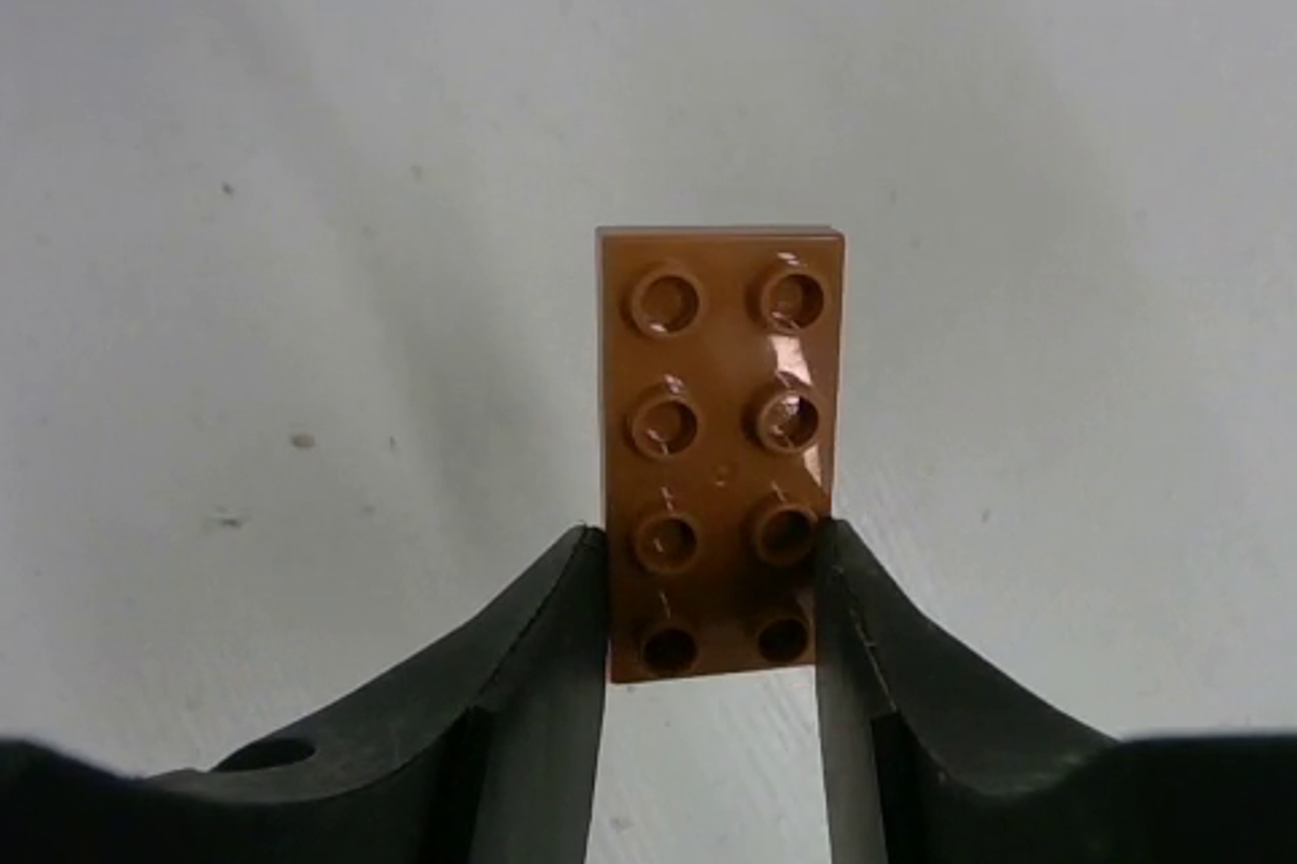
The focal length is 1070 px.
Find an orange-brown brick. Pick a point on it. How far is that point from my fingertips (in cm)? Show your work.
Where the fingertips would meet: at (713, 549), depth ≈ 14.9 cm
Orange-brown brick: at (719, 316), depth ≈ 13.9 cm
Forward = object depth - fingertip depth = 13.9 - 14.9 = -1.0 cm
Right of the fingertips ≈ 0.1 cm
Down from the fingertips ≈ -3.2 cm
Total distance = sqrt(forward^2 + right^2 + down^2) = sqrt((-1.0)^2 + 0.1^2 + (-3.2)^2) = 3.4 cm
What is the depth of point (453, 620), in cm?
27.6
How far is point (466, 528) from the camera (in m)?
0.280
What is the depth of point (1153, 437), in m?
0.318
